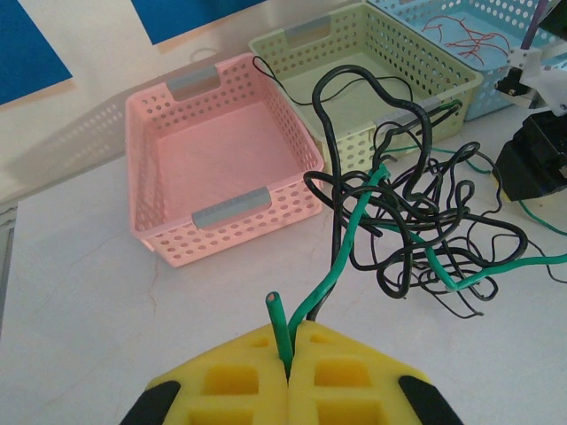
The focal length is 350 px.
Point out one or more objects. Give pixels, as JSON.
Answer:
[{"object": "green cable", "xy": [351, 231]}]

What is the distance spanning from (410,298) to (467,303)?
0.164 feet

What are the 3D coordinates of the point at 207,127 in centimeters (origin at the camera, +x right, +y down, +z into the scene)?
(-12.4, -13.7, 56.6)

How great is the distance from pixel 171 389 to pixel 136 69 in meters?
0.569

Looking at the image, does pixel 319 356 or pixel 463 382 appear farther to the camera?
pixel 463 382

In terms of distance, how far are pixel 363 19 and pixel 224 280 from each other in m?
0.482

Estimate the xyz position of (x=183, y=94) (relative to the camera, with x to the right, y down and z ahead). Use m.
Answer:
(-0.156, -0.183, 0.539)

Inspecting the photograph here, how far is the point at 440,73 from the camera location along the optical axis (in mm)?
451

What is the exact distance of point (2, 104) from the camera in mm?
489

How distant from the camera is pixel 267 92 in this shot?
0.518 metres

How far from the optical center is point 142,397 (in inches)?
2.37

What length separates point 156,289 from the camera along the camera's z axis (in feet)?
1.306

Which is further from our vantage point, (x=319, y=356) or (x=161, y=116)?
(x=161, y=116)

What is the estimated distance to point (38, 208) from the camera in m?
0.531

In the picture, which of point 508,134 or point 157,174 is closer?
point 508,134

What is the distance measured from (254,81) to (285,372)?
0.545 m

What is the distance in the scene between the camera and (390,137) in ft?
1.293

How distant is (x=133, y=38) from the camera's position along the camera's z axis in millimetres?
500
